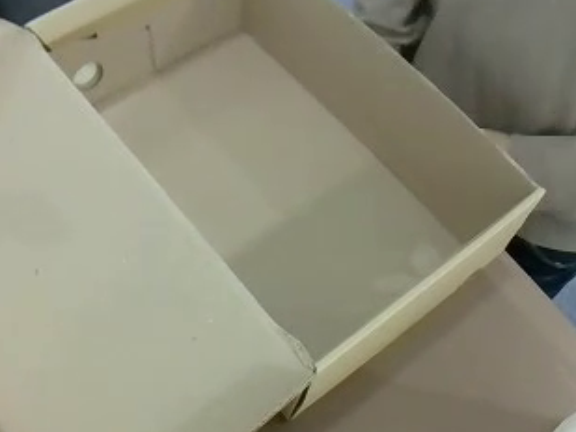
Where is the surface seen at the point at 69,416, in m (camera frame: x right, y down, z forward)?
(-0.139, 0.127, 0.402)

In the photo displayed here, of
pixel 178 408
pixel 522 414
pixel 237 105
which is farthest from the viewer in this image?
pixel 237 105

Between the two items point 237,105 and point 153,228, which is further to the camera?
point 237,105

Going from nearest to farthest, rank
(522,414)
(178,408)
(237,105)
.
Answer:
1. (178,408)
2. (522,414)
3. (237,105)

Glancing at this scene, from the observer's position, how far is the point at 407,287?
522 millimetres

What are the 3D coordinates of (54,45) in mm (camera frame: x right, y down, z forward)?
(-179, -137, 495)

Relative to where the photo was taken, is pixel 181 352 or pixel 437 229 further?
pixel 437 229

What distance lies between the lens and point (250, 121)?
0.587 m

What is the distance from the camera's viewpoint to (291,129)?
0.587 metres

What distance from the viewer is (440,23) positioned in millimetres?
616

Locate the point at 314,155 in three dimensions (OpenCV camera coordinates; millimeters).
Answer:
(23, -52, 576)

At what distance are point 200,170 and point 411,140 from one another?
0.174 m

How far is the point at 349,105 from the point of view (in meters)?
0.575

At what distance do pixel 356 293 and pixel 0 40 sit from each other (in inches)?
13.05

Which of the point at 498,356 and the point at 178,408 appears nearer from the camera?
the point at 178,408

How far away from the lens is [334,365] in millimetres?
385

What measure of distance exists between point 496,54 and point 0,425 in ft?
1.665

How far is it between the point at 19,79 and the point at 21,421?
0.244 m

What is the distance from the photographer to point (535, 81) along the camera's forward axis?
1.830 ft

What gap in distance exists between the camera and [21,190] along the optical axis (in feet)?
1.443

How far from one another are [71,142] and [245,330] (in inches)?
6.93

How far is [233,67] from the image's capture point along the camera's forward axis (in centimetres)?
61.7

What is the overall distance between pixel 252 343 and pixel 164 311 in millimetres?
59
